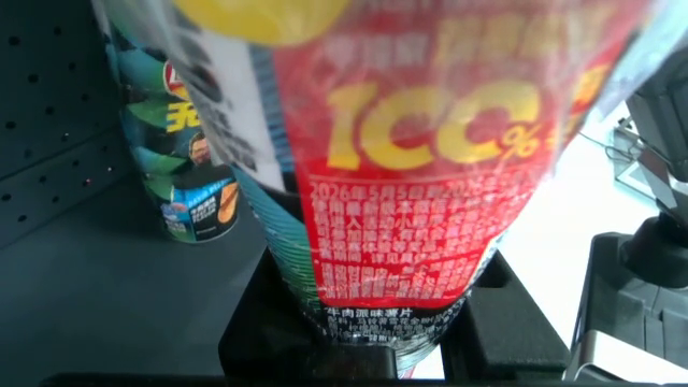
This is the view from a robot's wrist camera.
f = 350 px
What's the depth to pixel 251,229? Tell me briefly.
About 279 mm.
